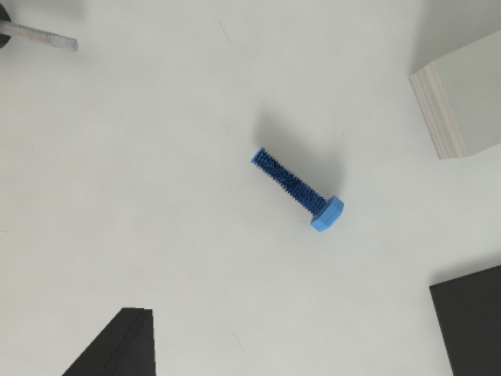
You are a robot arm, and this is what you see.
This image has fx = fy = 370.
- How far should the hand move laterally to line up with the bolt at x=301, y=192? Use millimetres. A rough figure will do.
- Best guess: 8 mm left.
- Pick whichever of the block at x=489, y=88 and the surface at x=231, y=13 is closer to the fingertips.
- closer: the block at x=489, y=88
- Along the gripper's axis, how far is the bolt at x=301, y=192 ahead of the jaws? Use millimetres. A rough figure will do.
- 94 mm along the approach axis.
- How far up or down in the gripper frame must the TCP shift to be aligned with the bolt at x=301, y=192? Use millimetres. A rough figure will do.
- You need 23 mm up.
